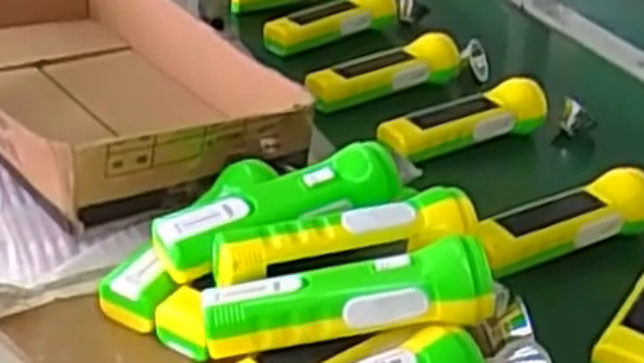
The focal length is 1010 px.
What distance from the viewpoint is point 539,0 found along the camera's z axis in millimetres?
1051

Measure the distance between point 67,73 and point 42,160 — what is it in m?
0.251

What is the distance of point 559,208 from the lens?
0.704 metres

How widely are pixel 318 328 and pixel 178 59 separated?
41.1 centimetres

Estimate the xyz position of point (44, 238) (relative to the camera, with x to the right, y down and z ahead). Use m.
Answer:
(-0.189, 0.039, 0.682)

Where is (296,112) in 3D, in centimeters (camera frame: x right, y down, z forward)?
(-1.8, -4.8, 70.9)

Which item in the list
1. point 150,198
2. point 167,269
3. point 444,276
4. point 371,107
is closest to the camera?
point 444,276

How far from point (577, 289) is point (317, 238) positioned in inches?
8.45

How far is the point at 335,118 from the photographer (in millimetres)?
863

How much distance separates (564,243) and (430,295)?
17.5cm

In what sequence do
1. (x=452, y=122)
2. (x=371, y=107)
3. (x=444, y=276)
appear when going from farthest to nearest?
(x=371, y=107)
(x=452, y=122)
(x=444, y=276)

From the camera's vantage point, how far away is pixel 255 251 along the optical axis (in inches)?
22.22

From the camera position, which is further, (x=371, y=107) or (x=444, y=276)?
(x=371, y=107)

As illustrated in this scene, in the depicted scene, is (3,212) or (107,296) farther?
(3,212)

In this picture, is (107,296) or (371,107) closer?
(107,296)

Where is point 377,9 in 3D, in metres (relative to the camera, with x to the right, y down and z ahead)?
(0.053, -0.165, 0.962)

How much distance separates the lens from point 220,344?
543 millimetres

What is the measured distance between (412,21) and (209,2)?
7.85 inches

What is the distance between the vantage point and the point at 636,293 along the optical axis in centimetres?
61.0

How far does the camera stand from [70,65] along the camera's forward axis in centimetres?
88.0

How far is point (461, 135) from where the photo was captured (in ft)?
2.600

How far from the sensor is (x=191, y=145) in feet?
2.198

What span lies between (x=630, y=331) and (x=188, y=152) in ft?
0.989
